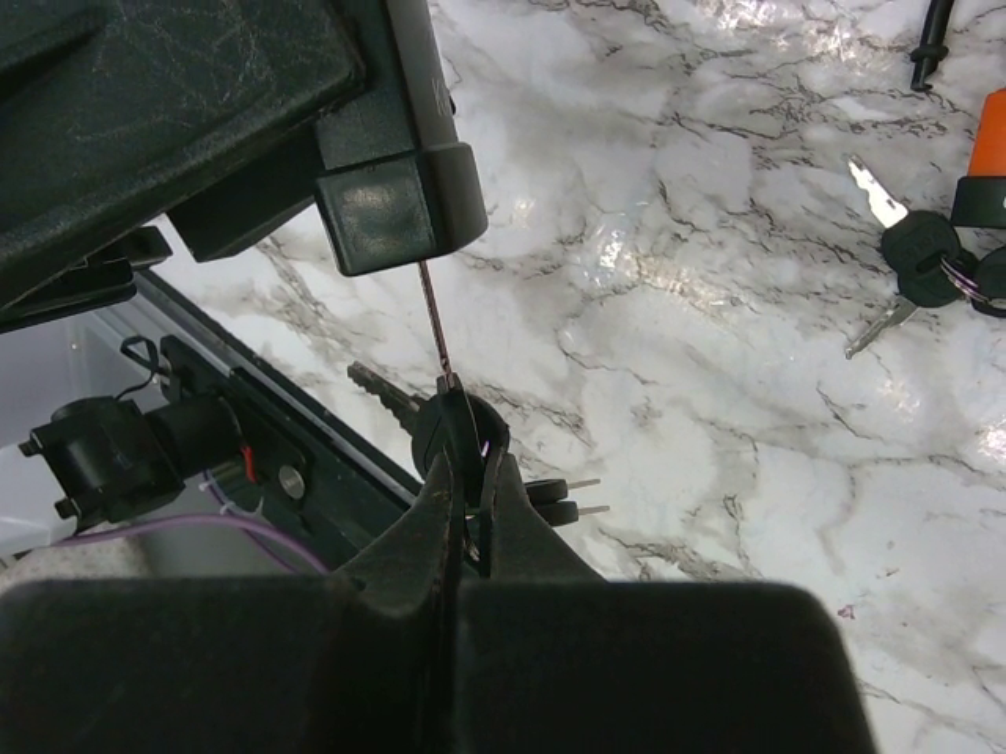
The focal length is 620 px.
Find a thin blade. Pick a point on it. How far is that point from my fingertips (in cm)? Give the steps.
Where the fingertips would meet: pixel (481, 462), depth ≈ 14.9 cm
Thin blade: pixel (888, 211), depth ≈ 22.4 cm
Ahead = object depth - fingertip depth = 22.4 - 14.9 = 7.5 cm
Right of the fingertips ≈ 14.6 cm
Down from the fingertips ≈ -8.2 cm
Straight-line distance = √(ahead² + right² + down²) = √(7.5² + 14.6² + (-8.2)²) = 18.3 cm
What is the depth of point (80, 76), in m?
0.085
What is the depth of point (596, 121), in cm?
27.8
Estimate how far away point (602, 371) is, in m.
0.318
